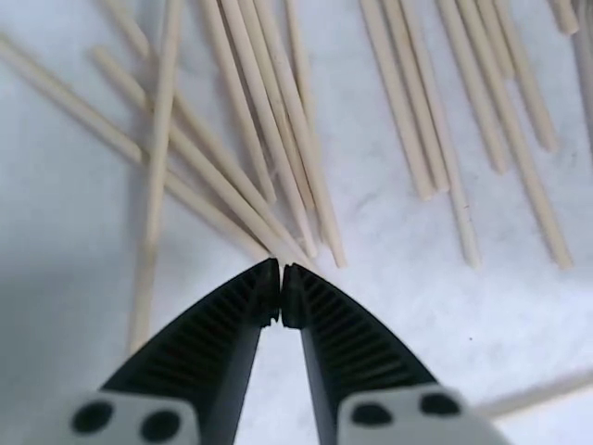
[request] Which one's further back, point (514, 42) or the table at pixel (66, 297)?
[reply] point (514, 42)
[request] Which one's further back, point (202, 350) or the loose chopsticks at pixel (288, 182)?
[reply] loose chopsticks at pixel (288, 182)
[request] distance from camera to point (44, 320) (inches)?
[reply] 5.7
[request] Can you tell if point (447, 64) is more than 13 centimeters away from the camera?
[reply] Yes.
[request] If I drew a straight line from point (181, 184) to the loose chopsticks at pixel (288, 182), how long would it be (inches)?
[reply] 1.6
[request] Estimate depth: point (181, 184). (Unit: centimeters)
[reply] 15.4
